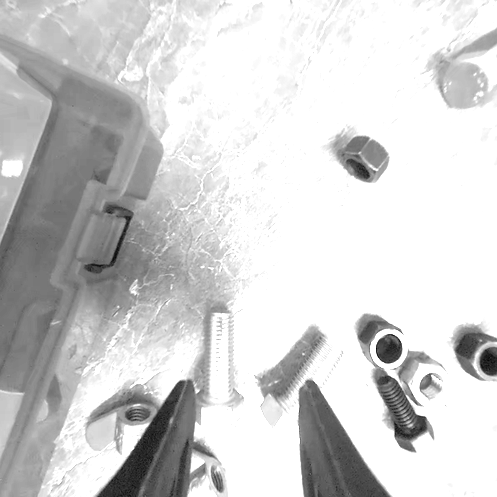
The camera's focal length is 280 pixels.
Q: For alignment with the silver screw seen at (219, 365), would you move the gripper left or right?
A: Left
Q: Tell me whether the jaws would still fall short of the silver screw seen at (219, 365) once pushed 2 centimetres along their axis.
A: Yes
